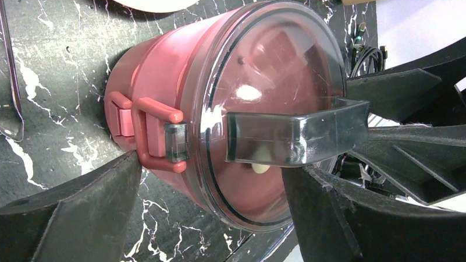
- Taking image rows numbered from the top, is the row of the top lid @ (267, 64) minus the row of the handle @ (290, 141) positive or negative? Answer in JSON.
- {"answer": "negative"}
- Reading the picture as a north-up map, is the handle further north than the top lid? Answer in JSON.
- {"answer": "no"}
